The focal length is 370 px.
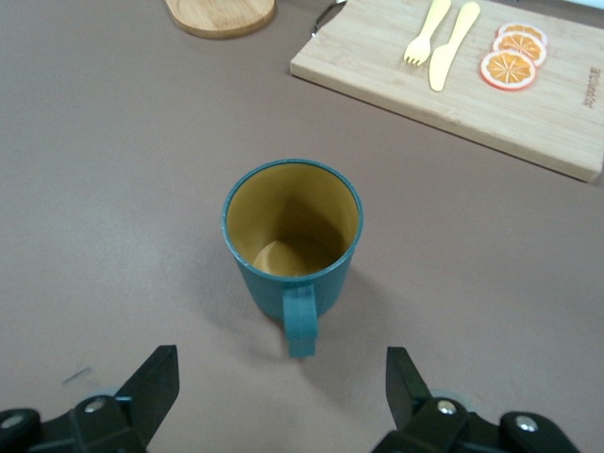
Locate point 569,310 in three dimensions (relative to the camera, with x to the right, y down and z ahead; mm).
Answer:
(205, 62, 281)

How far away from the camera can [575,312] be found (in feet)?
0.921

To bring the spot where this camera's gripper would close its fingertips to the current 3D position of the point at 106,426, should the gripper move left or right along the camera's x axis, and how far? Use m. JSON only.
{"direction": "left", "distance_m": 0.042}

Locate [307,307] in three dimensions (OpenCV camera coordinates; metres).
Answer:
(0.001, 0.041, 0.198)

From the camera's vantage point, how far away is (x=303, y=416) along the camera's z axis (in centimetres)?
24.4

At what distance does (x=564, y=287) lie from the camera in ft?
0.955

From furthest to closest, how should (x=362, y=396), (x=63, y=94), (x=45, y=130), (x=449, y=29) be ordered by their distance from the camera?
1. (x=449, y=29)
2. (x=63, y=94)
3. (x=45, y=130)
4. (x=362, y=396)

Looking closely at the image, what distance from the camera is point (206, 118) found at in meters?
0.388

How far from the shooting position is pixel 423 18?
0.454m

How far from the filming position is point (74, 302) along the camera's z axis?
0.933ft

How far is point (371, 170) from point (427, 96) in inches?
4.28

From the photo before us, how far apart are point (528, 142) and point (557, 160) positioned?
0.101 feet

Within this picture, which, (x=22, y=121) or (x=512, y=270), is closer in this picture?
(x=512, y=270)

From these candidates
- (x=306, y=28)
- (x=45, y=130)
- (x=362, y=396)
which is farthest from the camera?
(x=306, y=28)

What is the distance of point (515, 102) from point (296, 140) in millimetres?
232

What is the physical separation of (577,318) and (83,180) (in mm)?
441

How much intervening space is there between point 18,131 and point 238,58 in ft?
0.821

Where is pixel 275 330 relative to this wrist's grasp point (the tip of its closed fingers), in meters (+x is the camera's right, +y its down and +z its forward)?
(-0.012, 0.013, 0.110)

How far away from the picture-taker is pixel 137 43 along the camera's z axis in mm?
455

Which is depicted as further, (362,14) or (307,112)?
(362,14)

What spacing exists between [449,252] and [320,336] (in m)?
0.131

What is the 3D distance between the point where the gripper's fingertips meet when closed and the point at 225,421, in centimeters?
11.1

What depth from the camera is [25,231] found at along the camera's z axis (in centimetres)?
31.7

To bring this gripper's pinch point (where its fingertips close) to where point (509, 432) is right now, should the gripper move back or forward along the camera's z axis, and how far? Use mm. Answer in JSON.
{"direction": "back", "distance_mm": 70}

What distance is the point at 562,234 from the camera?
316 millimetres

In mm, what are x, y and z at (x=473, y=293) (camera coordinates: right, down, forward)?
(133, 50, 288)

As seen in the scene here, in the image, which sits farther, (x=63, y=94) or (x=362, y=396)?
(x=63, y=94)
